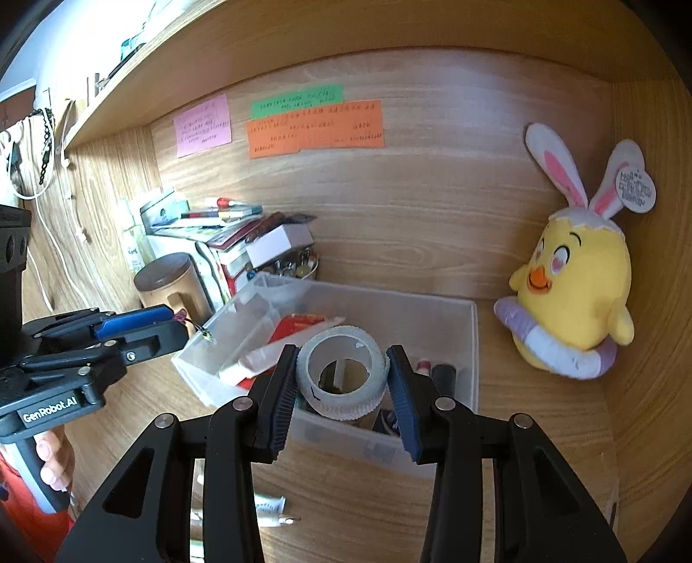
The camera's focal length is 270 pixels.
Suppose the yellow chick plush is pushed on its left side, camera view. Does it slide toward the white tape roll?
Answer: no
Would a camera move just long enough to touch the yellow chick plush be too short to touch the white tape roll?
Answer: no
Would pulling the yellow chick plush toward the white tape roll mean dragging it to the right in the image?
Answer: no
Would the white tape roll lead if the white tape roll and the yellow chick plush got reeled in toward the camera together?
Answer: yes
